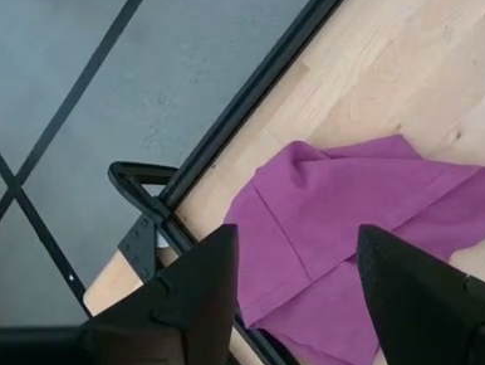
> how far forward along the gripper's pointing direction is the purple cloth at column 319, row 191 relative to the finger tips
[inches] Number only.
9.4
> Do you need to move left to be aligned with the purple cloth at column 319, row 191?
no
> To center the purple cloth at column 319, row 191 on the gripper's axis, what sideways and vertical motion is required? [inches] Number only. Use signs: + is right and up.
1.5, -3.2
